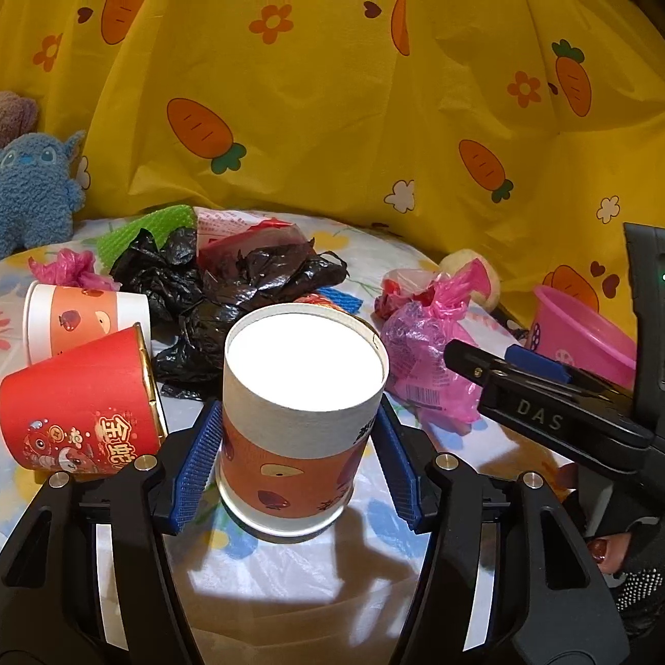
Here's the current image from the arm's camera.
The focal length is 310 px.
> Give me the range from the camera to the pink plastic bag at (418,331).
about 20.0 centimeters
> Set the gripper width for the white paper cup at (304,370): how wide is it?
about 4.8 centimeters
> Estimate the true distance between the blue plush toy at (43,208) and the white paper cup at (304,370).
about 43.2 centimeters
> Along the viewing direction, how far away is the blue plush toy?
about 29.3 centimeters
